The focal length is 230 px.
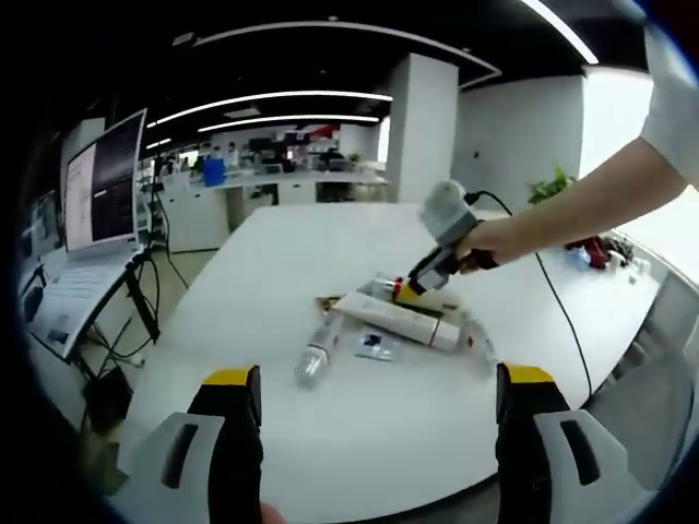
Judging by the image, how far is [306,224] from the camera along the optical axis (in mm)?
791

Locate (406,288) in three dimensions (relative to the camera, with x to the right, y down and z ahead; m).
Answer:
(0.057, 0.032, 0.379)

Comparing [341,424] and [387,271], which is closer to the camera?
[341,424]

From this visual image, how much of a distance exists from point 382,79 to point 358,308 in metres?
4.74

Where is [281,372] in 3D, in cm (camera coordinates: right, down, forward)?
(-11.4, 12.9, 25.2)

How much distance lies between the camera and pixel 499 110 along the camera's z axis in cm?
222.2

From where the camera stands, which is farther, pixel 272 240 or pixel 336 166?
pixel 336 166

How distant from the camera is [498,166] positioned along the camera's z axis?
2506 millimetres

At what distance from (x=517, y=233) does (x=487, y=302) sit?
0.713 feet

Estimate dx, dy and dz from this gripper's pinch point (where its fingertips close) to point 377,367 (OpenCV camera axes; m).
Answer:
(0.009, 0.075, 0.152)

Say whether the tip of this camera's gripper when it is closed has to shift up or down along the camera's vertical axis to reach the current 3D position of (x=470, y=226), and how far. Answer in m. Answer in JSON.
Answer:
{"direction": "up", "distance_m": 0.106}

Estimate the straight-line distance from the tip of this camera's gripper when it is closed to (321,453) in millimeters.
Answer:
143

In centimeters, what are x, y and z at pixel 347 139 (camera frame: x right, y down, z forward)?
(-59.8, -315.9, 496.5)

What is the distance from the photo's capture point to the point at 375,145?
5.14 m

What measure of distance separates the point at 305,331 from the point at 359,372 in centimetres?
10.9

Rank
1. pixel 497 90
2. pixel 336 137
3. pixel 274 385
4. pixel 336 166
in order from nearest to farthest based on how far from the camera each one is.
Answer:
pixel 274 385 < pixel 497 90 < pixel 336 166 < pixel 336 137

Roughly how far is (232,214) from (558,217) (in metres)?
3.18

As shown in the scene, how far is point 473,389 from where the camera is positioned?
244mm

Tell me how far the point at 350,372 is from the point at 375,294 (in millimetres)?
178

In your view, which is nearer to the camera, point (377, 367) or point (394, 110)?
point (377, 367)

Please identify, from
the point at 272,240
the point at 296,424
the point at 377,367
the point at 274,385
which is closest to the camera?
the point at 296,424

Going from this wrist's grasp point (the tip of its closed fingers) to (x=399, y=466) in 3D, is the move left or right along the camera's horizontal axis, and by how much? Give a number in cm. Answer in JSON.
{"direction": "right", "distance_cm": 2.8}

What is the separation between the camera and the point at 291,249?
0.59 m

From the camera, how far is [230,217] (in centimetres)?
252.7

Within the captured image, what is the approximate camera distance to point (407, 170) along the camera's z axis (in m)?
2.65

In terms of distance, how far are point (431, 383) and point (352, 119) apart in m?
6.01

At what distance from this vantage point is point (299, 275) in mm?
469
